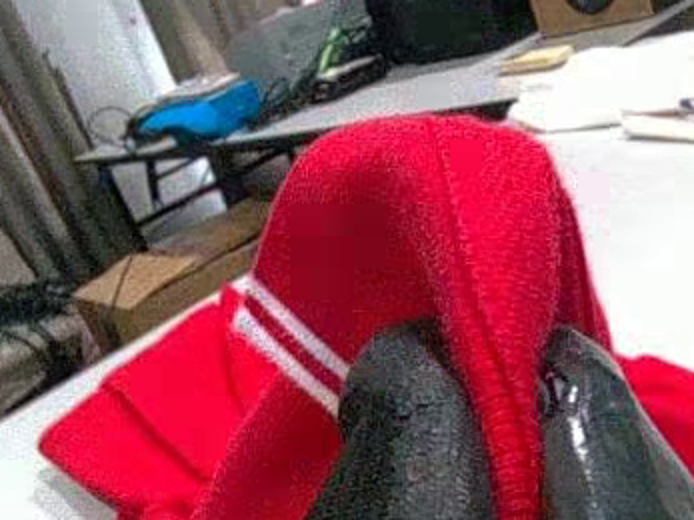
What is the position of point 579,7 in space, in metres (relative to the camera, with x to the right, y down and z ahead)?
(0.348, -0.378, 1.205)

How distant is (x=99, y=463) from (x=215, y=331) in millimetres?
106

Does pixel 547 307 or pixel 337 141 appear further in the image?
pixel 337 141

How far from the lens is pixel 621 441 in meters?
0.063

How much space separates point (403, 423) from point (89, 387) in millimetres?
583

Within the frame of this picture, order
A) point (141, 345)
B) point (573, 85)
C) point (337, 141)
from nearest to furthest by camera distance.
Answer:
1. point (337, 141)
2. point (141, 345)
3. point (573, 85)

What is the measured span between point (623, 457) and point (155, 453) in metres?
0.382

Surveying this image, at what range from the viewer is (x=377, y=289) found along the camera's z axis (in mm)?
97

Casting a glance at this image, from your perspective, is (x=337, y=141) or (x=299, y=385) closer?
(x=337, y=141)

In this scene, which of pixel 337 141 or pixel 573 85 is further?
pixel 573 85

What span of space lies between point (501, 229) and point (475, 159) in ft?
0.035

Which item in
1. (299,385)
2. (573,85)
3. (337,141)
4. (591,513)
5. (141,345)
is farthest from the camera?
(573,85)

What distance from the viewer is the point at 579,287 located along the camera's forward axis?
108mm

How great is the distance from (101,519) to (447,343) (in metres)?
0.390

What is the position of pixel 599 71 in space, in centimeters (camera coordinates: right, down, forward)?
(25.3, -18.9, 80.4)

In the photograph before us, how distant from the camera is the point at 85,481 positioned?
0.416 metres

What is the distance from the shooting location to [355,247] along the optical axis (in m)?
0.098

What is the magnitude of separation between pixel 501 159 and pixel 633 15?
1.175 meters

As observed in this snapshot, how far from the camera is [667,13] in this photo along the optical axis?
1.123 m

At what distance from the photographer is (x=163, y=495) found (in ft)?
1.230

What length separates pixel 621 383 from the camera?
0.072 metres

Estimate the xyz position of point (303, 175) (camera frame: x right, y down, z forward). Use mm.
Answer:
(-5, -10, 104)

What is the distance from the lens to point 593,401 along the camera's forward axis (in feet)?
0.219
